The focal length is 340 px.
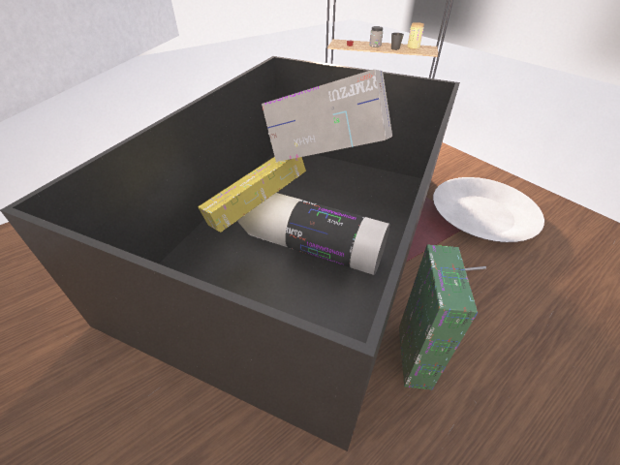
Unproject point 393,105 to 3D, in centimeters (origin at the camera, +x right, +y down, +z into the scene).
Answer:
(17.5, -26.6, 71.3)

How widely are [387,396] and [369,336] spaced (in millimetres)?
231

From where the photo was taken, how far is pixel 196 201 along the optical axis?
0.64 m

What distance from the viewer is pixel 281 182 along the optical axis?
579 mm

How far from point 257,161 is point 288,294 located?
39.0 cm

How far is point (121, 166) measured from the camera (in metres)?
0.47

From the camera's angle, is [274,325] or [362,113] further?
[362,113]

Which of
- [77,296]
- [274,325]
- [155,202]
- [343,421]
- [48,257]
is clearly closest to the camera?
[274,325]

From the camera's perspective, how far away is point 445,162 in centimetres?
85.3

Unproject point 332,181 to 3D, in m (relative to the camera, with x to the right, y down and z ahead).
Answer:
(0.052, -0.116, 0.780)

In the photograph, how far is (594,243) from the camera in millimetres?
641

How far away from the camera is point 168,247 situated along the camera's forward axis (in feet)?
1.97

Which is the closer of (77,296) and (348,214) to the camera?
(77,296)

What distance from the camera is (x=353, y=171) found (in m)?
0.81

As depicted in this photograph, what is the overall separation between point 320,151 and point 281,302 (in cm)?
24.0

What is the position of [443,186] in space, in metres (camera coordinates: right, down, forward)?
(0.287, -0.099, 0.734)

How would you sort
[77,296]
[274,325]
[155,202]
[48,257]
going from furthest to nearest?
[155,202] > [77,296] > [48,257] > [274,325]

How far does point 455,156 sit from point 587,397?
59.9 centimetres

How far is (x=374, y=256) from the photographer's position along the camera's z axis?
521 millimetres

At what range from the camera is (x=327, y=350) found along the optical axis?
0.848ft

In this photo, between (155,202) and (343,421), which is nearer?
(343,421)

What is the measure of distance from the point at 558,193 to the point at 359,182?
2.01m

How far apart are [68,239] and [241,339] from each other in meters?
0.19
